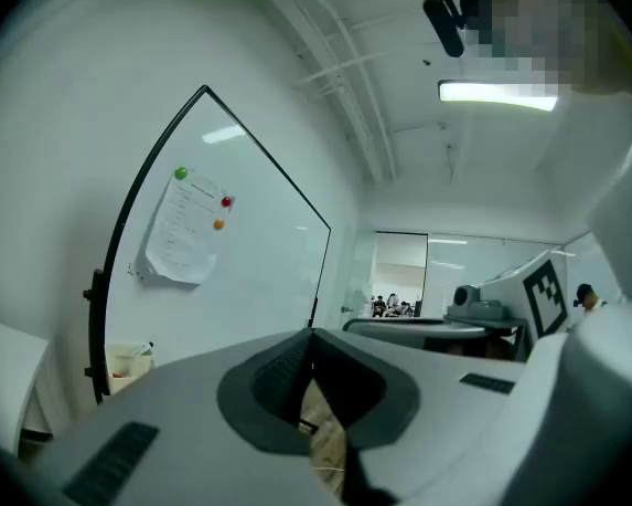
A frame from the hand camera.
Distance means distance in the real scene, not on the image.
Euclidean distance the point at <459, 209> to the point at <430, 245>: 0.76 metres
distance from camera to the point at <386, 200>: 2.64 metres
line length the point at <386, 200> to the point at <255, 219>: 2.61 metres
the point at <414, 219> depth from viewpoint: 2.39 metres
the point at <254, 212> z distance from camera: 0.57 metres
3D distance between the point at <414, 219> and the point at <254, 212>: 2.56 metres
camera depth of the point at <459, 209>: 2.07 metres
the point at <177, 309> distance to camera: 0.36 metres
